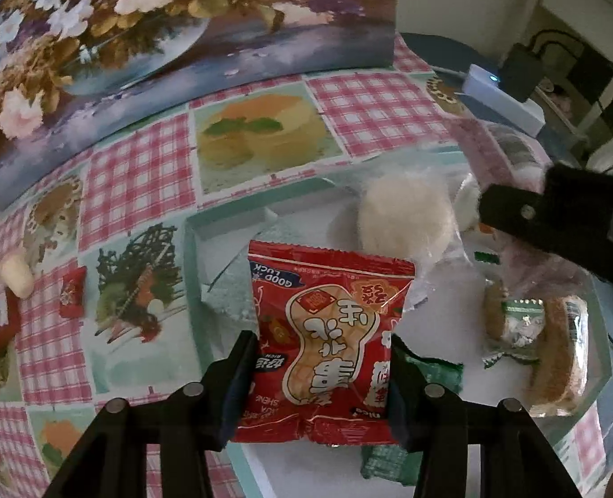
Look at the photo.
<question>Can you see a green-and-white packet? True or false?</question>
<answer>true</answer>
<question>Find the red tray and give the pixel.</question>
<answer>not in this picture</answer>
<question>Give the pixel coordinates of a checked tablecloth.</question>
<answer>(x=136, y=178)</answer>
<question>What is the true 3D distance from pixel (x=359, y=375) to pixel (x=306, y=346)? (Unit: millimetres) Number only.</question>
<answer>21</answer>
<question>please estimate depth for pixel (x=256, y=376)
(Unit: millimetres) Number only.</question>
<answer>88</answer>
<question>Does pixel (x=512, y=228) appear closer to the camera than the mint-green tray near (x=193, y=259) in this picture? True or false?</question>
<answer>true</answer>
